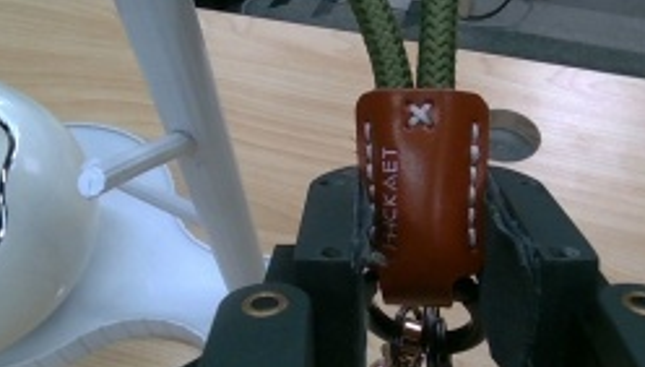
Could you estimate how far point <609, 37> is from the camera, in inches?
~55.9 inches

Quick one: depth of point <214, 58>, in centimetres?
~43.8 centimetres

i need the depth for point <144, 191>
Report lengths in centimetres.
~22.5 centimetres

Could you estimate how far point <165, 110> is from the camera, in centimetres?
~17.8 centimetres

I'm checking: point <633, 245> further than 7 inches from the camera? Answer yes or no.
Yes

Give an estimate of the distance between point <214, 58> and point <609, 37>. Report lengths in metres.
~1.322 metres

